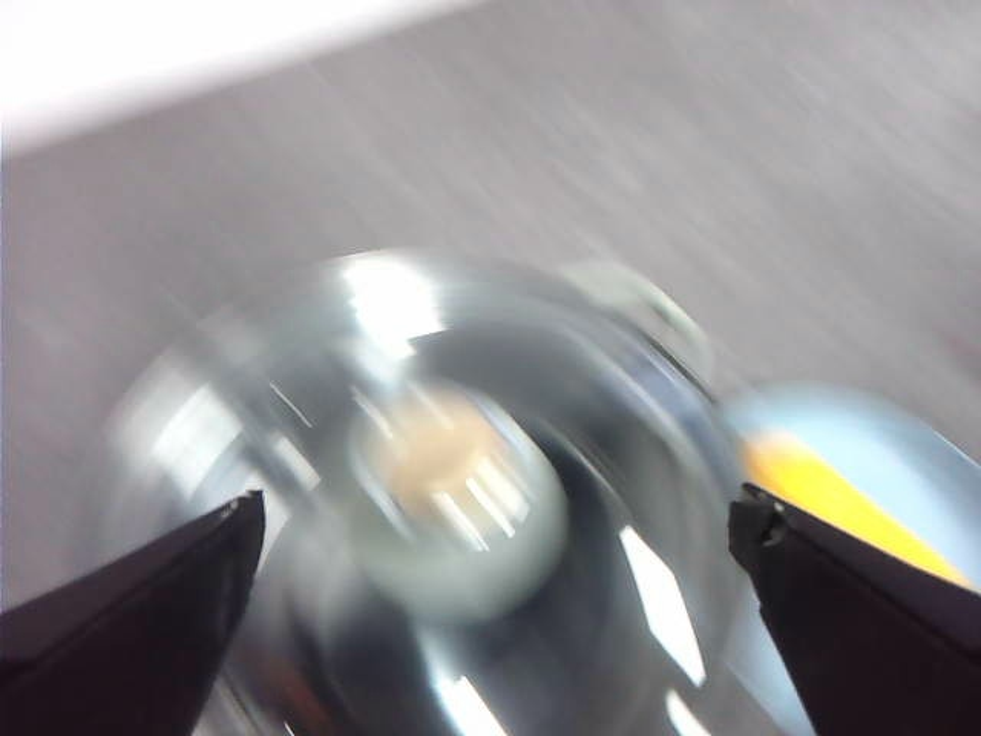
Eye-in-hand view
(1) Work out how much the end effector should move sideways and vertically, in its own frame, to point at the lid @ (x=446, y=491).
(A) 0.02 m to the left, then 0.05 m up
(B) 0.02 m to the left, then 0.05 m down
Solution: B
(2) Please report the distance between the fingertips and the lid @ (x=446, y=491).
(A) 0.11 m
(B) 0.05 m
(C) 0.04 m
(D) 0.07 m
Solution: A
